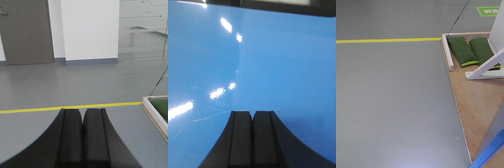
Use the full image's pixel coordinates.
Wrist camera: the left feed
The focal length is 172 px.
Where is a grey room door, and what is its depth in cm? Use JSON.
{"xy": [23, 31], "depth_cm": 314.4}
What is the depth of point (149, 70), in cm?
273.6
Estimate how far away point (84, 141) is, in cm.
9.2
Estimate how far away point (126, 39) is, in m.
3.12
